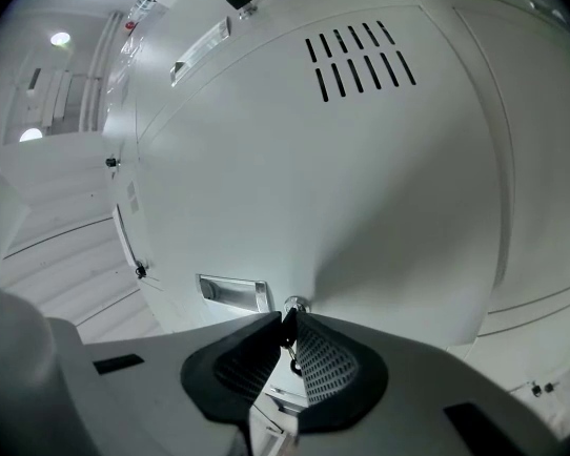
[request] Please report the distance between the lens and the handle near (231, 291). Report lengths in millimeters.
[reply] The distance from the camera to the handle near (231, 291) comes out to 176 mm.
